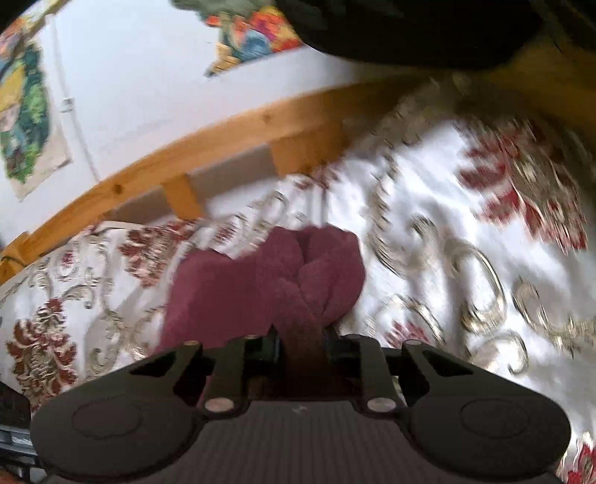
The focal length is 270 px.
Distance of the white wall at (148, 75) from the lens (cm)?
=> 36.2 cm
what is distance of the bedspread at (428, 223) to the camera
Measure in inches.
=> 8.6 in
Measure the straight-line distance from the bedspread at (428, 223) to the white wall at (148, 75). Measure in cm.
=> 51.1 cm
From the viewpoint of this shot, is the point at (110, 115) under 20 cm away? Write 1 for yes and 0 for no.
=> 0
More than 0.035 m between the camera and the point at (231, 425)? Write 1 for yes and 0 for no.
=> 1
